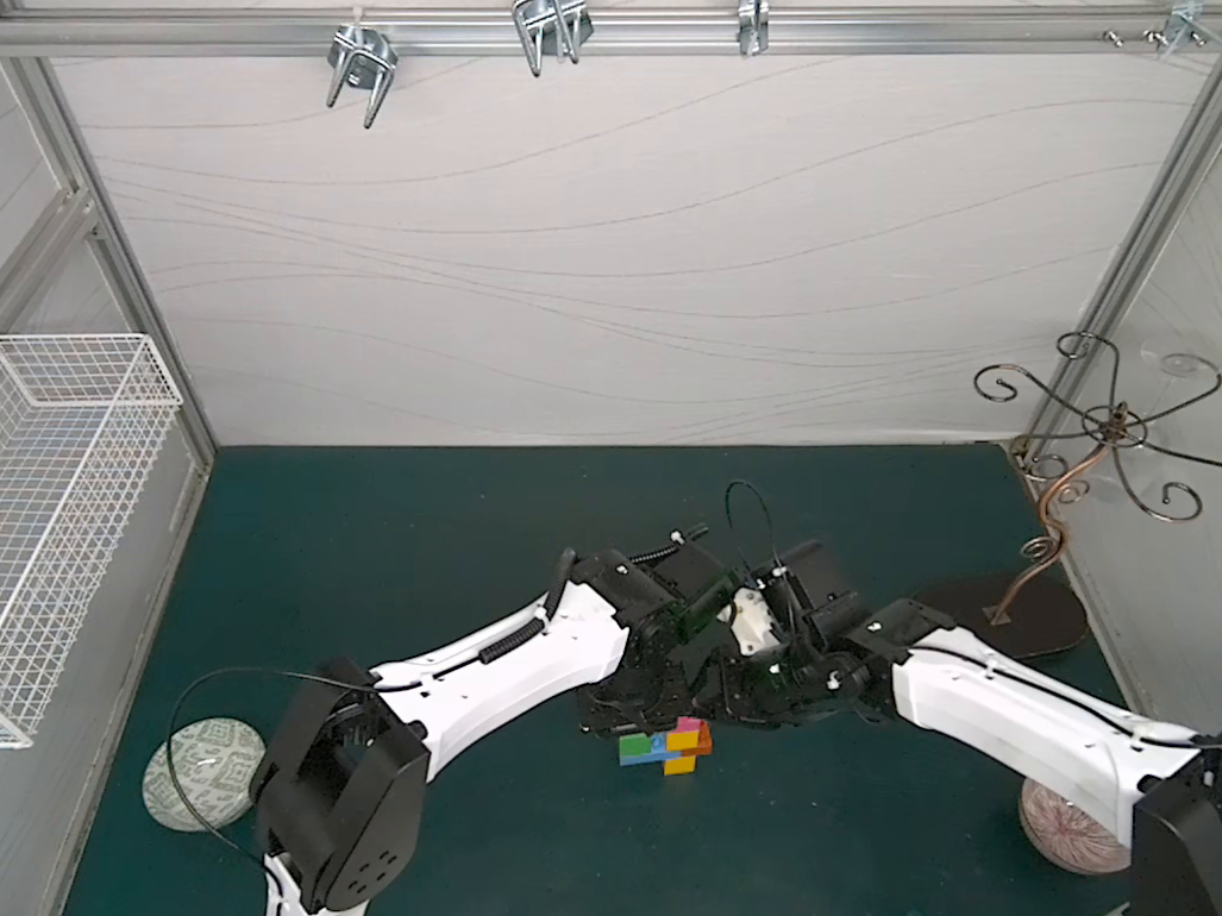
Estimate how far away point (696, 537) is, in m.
0.740
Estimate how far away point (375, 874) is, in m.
0.499
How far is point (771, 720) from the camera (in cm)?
78.0
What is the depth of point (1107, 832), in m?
0.493
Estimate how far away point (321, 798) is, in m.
0.509
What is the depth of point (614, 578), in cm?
64.1
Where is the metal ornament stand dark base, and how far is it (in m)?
(1007, 610), 1.029 m
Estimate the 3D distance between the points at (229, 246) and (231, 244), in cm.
0.5
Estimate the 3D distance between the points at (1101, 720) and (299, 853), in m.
0.475
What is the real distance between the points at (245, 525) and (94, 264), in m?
0.358
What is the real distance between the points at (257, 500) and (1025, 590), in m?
0.983
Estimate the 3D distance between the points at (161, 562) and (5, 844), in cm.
41.6
